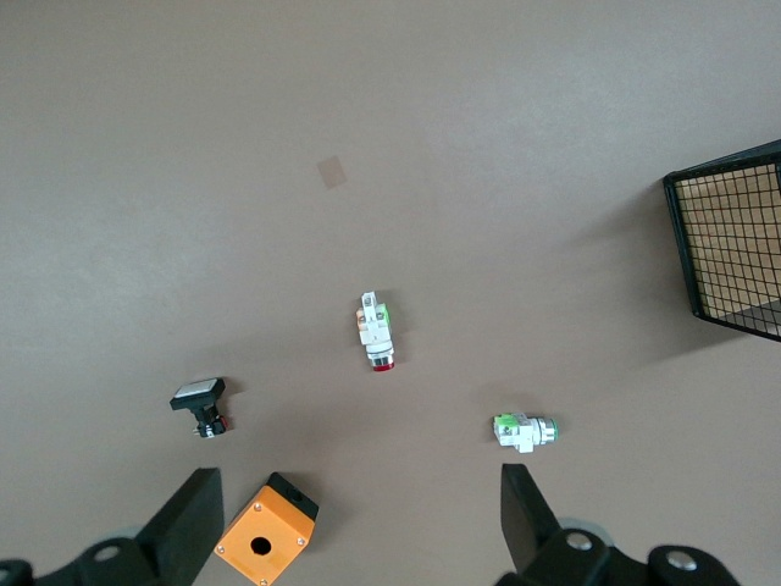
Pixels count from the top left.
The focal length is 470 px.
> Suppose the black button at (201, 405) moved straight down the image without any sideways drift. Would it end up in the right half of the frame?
no
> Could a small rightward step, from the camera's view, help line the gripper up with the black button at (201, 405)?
no
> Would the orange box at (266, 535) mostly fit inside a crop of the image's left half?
yes
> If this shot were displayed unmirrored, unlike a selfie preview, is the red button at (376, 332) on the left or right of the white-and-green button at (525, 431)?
left
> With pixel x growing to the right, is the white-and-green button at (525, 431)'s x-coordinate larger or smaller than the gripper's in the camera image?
larger
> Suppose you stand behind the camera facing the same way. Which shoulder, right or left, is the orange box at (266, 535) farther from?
right
